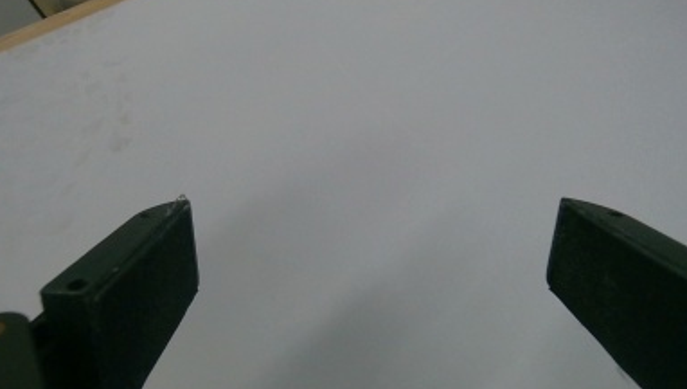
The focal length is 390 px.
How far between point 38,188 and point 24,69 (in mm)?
140

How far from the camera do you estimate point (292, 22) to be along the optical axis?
0.278 m

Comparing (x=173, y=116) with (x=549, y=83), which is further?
(x=173, y=116)

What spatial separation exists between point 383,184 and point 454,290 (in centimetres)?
5.8

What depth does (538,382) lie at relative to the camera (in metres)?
0.129

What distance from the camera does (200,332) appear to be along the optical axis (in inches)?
5.97

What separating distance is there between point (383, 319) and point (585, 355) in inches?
2.65

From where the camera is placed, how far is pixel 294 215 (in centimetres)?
18.0

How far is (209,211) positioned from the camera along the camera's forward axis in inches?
7.34

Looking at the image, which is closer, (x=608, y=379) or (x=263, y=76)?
(x=608, y=379)

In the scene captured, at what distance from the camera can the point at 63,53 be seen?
29.3 cm

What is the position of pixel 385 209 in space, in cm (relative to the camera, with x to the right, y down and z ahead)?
(1.9, 0.7, 17.6)

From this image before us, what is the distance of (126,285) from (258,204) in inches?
4.72

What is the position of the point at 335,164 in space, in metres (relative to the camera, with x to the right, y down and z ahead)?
(-0.004, -0.015, 0.195)

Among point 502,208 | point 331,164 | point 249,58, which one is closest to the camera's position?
point 502,208

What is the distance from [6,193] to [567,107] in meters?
0.305

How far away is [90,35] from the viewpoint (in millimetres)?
305

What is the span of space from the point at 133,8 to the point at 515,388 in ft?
1.233

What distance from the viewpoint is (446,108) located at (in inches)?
8.21

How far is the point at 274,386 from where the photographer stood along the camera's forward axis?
0.137 meters

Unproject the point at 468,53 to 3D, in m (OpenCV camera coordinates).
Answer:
(0.074, -0.084, 0.234)

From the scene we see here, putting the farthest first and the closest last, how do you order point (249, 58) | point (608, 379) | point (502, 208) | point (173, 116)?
1. point (249, 58)
2. point (173, 116)
3. point (502, 208)
4. point (608, 379)
